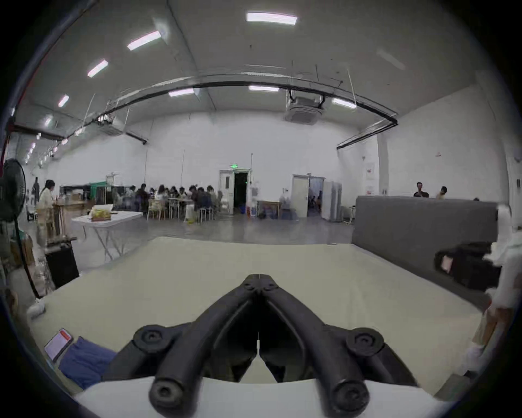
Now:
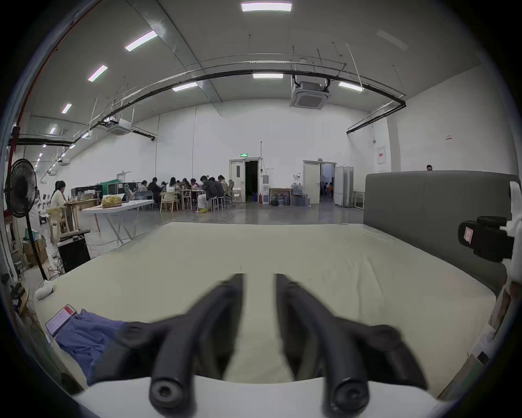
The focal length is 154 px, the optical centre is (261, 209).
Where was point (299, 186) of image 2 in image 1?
[287, 200]
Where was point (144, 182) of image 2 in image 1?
[133, 187]
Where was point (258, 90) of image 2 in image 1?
[253, 102]
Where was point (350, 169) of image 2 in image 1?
[339, 186]
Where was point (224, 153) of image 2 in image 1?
[214, 163]
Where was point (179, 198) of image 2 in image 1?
[167, 206]
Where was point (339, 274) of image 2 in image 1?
[330, 300]
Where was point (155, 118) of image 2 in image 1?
[148, 122]
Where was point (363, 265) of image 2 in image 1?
[353, 290]
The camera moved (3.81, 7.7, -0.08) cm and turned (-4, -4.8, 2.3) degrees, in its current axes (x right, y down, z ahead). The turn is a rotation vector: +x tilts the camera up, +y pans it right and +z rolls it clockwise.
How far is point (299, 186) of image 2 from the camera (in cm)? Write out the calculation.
Same point in image 1: (287, 200)
Lens distortion: small
With the camera's turn undone = (287, 200) rotated by (4, 4.8, -2.3) degrees = (300, 188)
Parallax in y = 188 - 186 = 2 px, too small to triangulate
Depth by eye ≈ 693.4 cm
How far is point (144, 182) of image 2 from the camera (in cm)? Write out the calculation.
Same point in image 1: (133, 187)
Lens distortion: too large to triangulate
Depth by eye ≈ 524.9 cm
